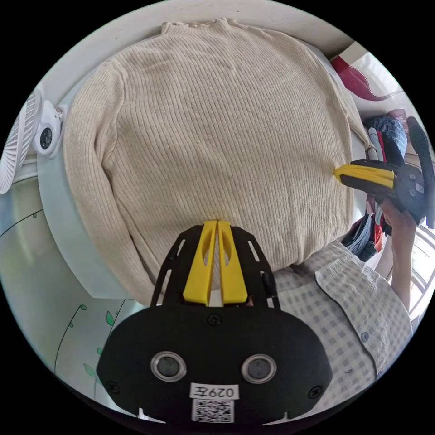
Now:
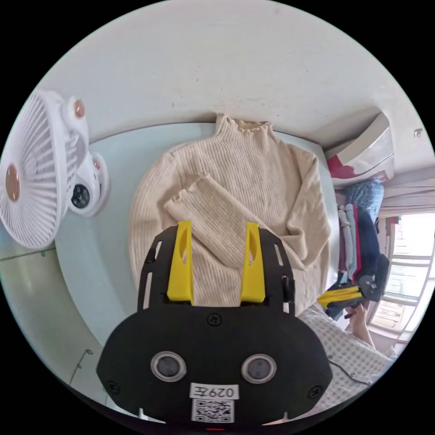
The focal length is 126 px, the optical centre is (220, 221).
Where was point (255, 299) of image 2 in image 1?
on the gripper
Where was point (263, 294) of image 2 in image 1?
on the gripper
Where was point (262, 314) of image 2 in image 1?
on the gripper
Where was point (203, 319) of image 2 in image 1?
on the gripper
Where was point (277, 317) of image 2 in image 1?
on the gripper
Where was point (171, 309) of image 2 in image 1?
on the gripper
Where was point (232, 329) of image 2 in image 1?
on the gripper
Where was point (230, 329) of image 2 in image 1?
on the gripper
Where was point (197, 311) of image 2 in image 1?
on the gripper
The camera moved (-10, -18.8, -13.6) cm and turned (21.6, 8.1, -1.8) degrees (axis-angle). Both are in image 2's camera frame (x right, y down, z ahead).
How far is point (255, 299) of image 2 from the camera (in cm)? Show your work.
Same point in image 1: it moves with the camera, so can't triangulate
Estimated depth ≈ 6.0 cm
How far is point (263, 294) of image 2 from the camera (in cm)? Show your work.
Same point in image 1: it moves with the camera, so can't triangulate
Estimated depth ≈ 6.1 cm
